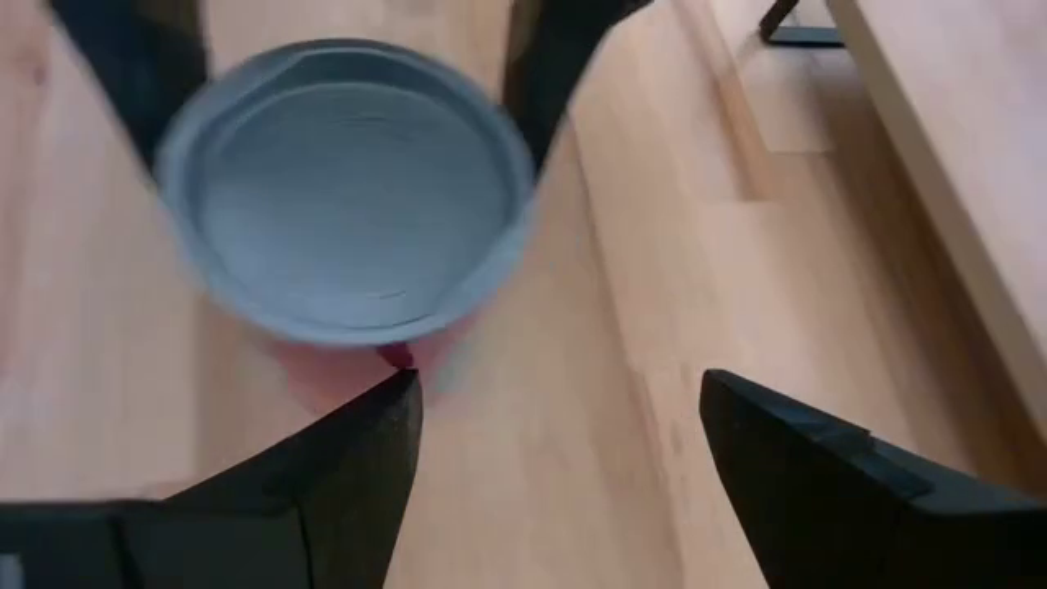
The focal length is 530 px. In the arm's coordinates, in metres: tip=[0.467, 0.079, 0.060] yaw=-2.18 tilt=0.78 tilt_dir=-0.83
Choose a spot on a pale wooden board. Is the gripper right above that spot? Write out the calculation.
Pale wooden board: pixel (951, 54)
Where the gripper would land: (506, 436)
Offset right in the picture: about 0.182 m
Offset up in the picture: about 0.157 m
Picture right, in the arm's axes = (cos(yaw), sin(yaw)) = (cos(-2.18), sin(-2.18)) = (-0.572, -0.820)
Picture up, in the arm's axes = (-sin(yaw), cos(yaw)) = (0.820, -0.572)
Move = offset right * picture right + offset up * picture up = 0.182 * (-0.572, -0.820) + 0.157 * (0.820, -0.572) = (0.025, -0.239) m
Target = tip + move = (0.467, 0.079) + (0.025, -0.239) = (0.492, -0.160) m
Length of the move = sqrt(0.025^2 + (-0.239)^2) = 0.240 m
Lined up (within 0.02 m)? 0.240 >= 0.02, so no
